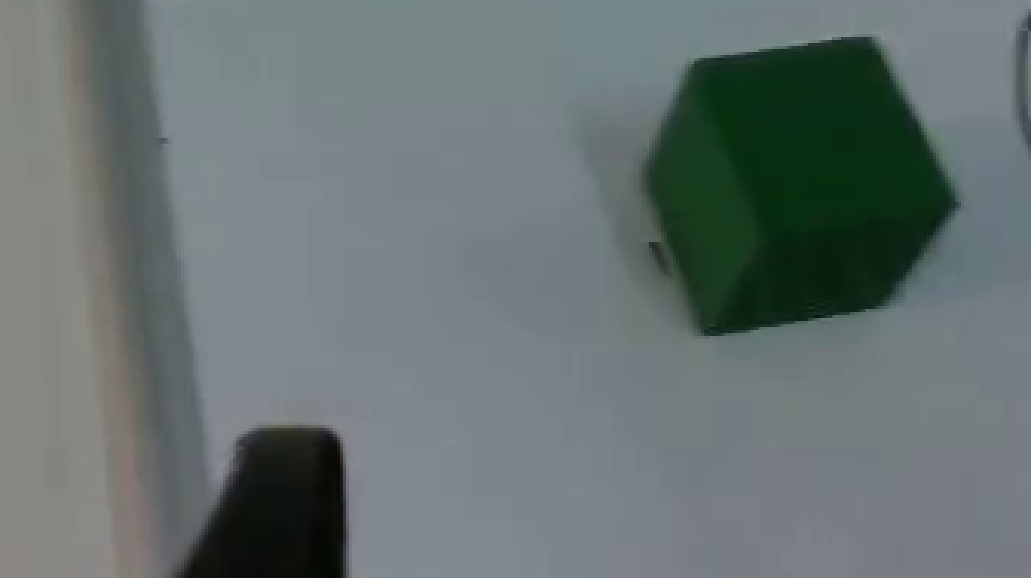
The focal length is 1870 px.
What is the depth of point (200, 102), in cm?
49.0
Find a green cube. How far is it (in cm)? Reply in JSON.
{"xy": [800, 185], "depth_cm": 42.6}
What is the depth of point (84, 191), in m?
0.470
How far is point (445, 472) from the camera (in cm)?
43.0
